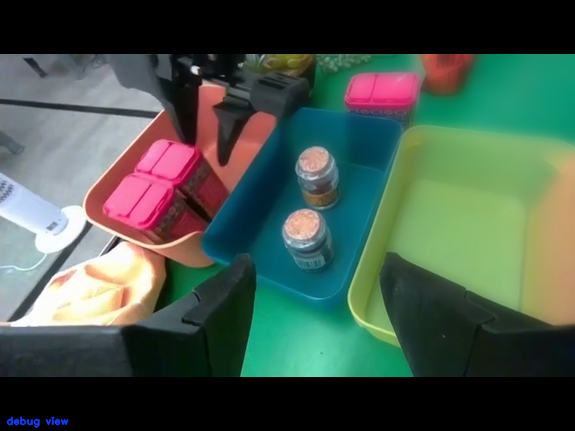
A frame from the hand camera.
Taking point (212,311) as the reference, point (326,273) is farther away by 0.224 m.
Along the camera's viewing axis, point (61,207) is 1.820 m out.
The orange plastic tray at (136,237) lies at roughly 0.279 m from the camera.
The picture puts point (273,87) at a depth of 0.240 m.
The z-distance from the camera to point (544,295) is 0.208 m.
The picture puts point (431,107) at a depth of 0.371 m.
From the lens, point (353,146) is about 0.322 m away.
